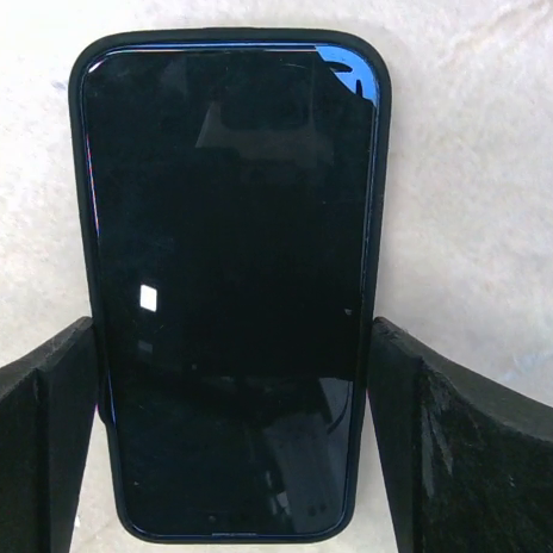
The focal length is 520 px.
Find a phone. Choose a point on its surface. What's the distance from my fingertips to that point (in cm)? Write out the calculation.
Where the fingertips would meet: at (234, 328), depth: about 15.0 cm
Phone: at (231, 117), depth: about 12.7 cm
Ahead = object depth - fingertip depth = 12.7 - 15.0 = -2.3 cm
Right of the fingertips: about 0.0 cm
Down from the fingertips: about -5.4 cm
Straight-line distance = sqrt(ahead^2 + right^2 + down^2) = sqrt((-2.3)^2 + 0.0^2 + (-5.4)^2) = 5.9 cm
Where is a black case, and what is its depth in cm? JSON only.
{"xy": [186, 35], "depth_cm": 12.6}
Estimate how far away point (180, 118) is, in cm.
12.7
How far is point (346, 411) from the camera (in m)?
0.151
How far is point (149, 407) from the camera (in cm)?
15.2
